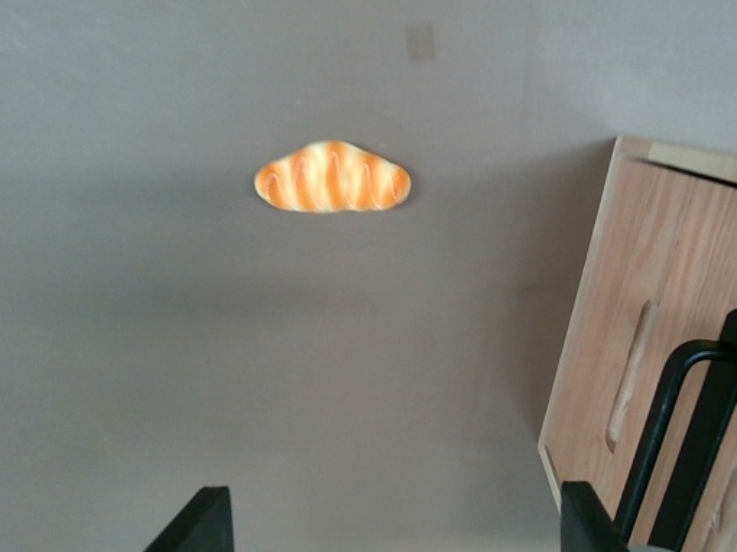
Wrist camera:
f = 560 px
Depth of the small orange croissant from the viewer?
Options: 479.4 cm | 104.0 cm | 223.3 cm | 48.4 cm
48.4 cm
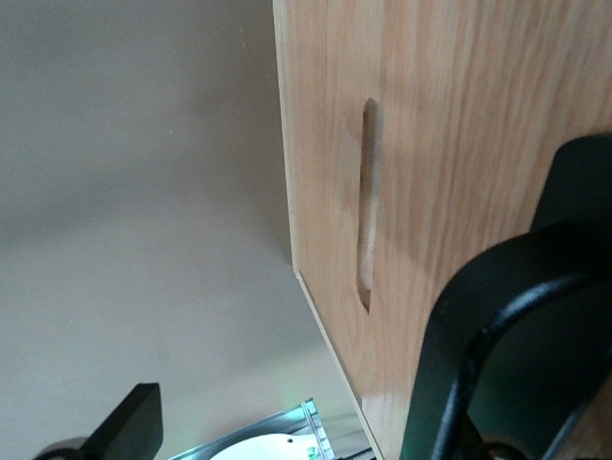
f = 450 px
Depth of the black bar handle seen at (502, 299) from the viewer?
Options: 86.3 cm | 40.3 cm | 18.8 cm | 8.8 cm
8.8 cm
